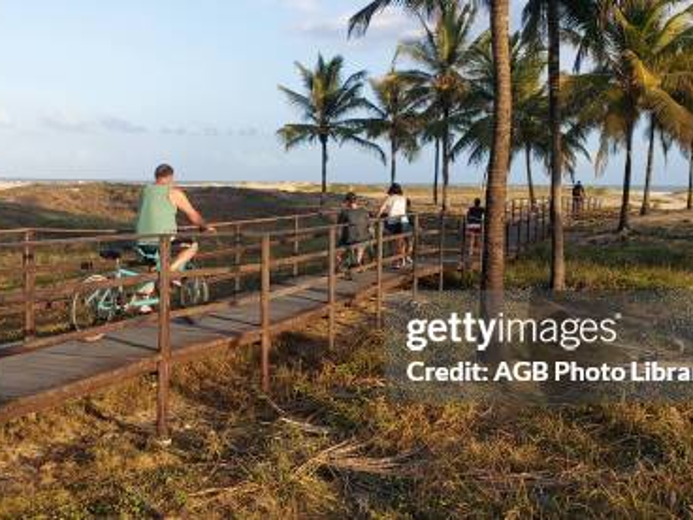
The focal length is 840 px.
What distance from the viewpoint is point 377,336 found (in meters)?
10.5

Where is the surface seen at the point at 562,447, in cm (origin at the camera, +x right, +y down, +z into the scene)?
(163, 142, 653)

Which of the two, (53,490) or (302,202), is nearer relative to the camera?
(53,490)

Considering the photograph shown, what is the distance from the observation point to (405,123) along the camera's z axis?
3839cm

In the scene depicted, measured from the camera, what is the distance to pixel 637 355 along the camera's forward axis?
10496 mm

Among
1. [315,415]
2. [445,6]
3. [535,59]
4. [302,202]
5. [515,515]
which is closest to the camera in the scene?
[515,515]

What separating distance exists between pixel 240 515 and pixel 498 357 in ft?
17.2

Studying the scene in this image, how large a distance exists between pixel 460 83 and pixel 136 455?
29176 millimetres

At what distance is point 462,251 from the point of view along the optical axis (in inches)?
662

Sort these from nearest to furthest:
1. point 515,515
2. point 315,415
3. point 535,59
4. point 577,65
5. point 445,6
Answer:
point 515,515 < point 315,415 < point 445,6 < point 577,65 < point 535,59

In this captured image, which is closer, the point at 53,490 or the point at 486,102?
the point at 53,490

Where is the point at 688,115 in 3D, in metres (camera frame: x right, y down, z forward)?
(9.42, -3.99, 24.10)

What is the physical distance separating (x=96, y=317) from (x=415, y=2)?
6091 mm

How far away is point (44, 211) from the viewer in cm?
2679

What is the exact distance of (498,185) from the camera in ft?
31.7

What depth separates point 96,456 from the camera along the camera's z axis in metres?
6.13

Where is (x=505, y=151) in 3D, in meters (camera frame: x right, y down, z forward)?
(1.77, -1.21, 9.61)

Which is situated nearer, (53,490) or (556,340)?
(53,490)

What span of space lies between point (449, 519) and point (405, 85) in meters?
31.6

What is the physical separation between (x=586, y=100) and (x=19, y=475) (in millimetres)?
23231

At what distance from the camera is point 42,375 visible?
6389 millimetres

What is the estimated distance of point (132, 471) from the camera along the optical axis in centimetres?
596

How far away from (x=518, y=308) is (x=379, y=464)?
7930 mm
